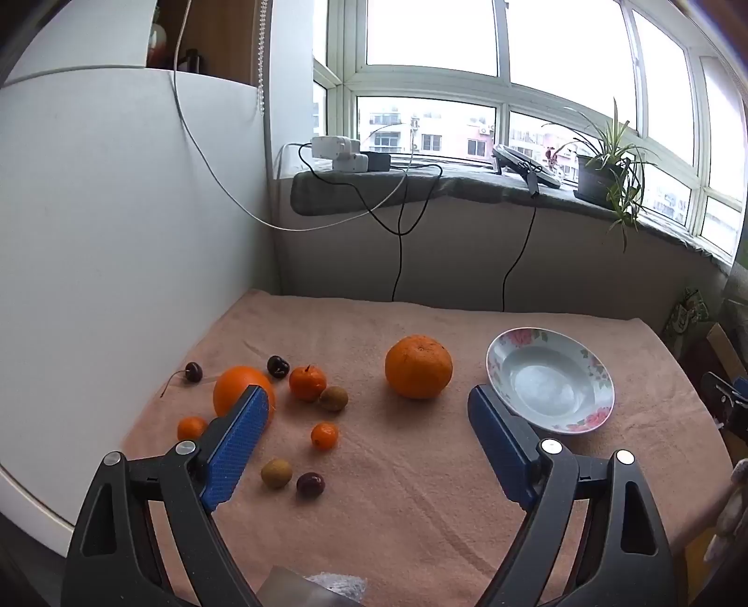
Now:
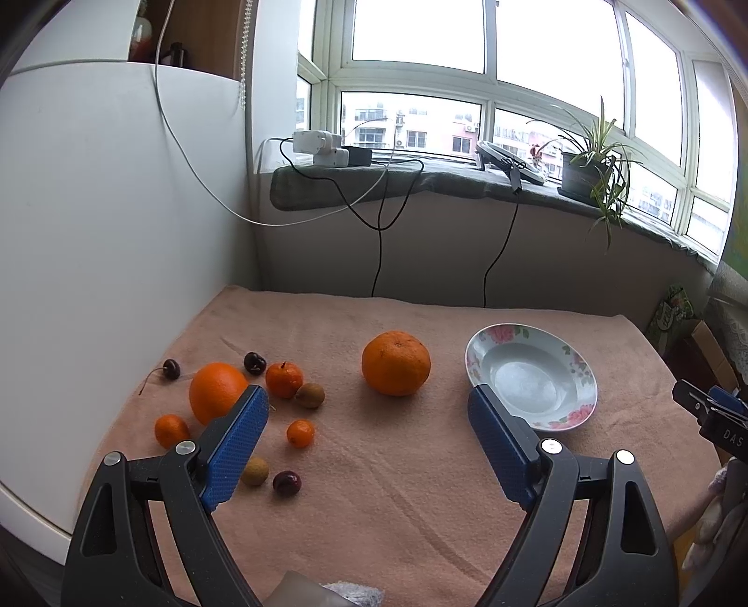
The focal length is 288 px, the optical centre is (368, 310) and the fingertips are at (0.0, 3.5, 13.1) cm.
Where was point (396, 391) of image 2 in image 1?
[418, 394]
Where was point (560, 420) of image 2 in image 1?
[578, 423]
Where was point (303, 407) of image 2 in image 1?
[326, 410]
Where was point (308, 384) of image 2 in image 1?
[332, 387]
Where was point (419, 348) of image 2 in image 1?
[441, 351]
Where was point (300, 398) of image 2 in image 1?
[324, 401]
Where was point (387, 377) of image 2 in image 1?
[410, 380]
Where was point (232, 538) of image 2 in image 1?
[253, 539]
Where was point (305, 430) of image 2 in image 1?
[328, 432]
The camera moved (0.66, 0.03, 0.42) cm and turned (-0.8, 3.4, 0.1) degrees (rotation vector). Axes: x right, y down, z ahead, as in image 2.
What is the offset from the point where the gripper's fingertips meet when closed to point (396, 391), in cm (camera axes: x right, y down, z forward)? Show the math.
Match in image 1: (418, 394)
Lens distortion: small
Without the rotation = (418, 394) rotated by (0.8, -3.4, -0.1) degrees = (401, 389)
Disparity in x = 401 - 396 = 5 px, too small to triangulate
Depth by eye ≈ 28.0 cm
Right of the camera ≈ 2.8 cm
Down from the camera ≈ 8.1 cm
From the fingertips = (right, down, depth) - fingertips = (2.8, 8.1, 28.0) - (0.0, 3.5, 13.1) = (2.8, 4.6, 14.9) cm
Would the fingertips close on that exact spot? no
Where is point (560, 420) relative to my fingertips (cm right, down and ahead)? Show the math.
Match in image 1: (578, 423)
Lens distortion: too large to triangulate
Depth by eye ≈ 23.5 cm
Right of the camera ≈ 20.0 cm
Down from the camera ≈ 11.5 cm
From the fingertips = (right, down, depth) - fingertips = (20.0, 11.5, 23.5) - (0.0, 3.5, 13.1) = (20.0, 8.0, 10.4) cm
Would the fingertips close on that exact spot? no
